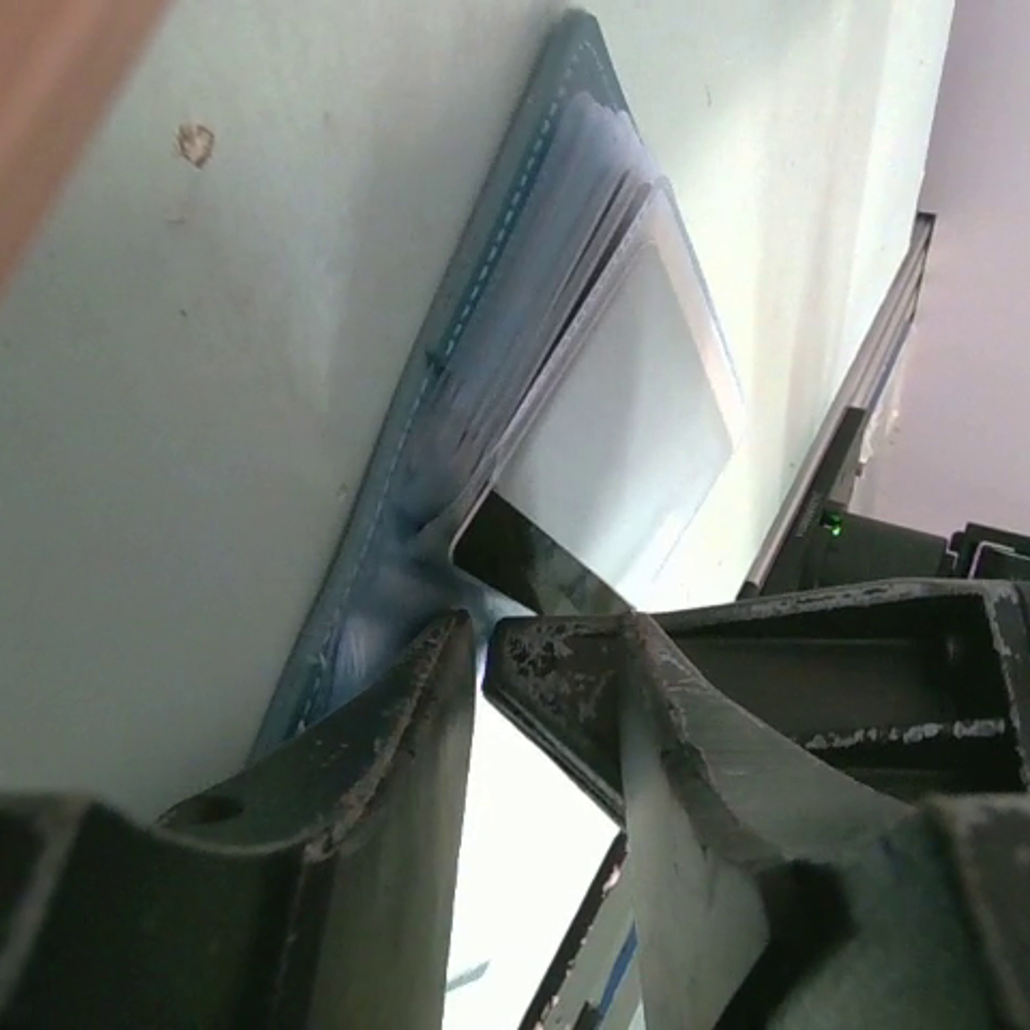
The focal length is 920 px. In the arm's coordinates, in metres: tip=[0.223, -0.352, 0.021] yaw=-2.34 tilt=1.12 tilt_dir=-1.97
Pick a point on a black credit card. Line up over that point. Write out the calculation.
Black credit card: at (533, 563)
Spot straight below the gripper: (540, 628)
Offset right in the picture: about 0.006 m
Offset up in the picture: about 0.008 m
Picture right, in the arm's axes = (cos(yaw), sin(yaw)) = (cos(-2.34), sin(-2.34)) = (-0.696, -0.718)
Picture up, in the arm's axes = (-sin(yaw), cos(yaw)) = (0.718, -0.696)
Move = offset right * picture right + offset up * picture up = 0.006 * (-0.696, -0.718) + 0.008 * (0.718, -0.696) = (0.002, -0.010) m
Goal = tip + move = (0.223, -0.352) + (0.002, -0.010) = (0.225, -0.362) m
Distance to move = sqrt(0.002^2 + (-0.010)^2) = 0.010 m
Lined up before the move (within 0.02 m)? 0.010 < 0.02, so yes
